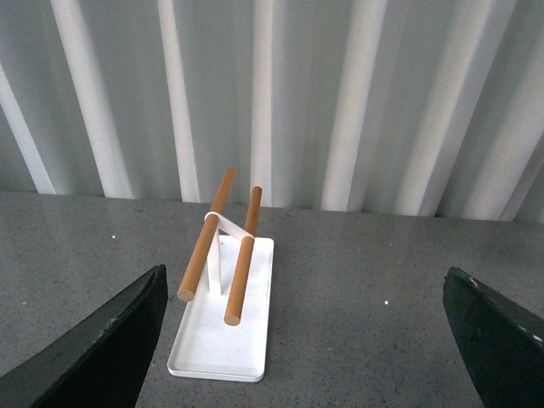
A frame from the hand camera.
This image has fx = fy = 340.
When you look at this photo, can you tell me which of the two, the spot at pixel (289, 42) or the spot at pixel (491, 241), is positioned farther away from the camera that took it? the spot at pixel (491, 241)
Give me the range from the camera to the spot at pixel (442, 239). 62.4 cm
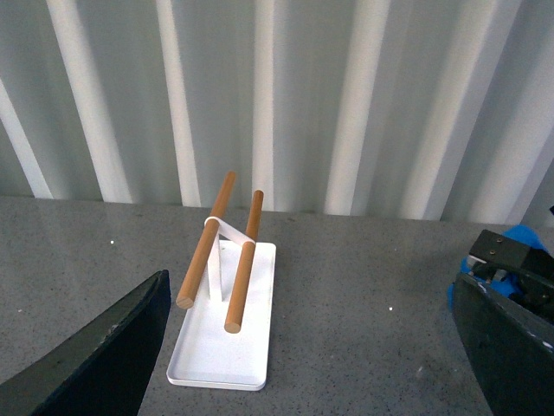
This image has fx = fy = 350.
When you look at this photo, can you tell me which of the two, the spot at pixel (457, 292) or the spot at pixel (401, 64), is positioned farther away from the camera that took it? the spot at pixel (401, 64)
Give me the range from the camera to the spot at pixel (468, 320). 9.2 cm
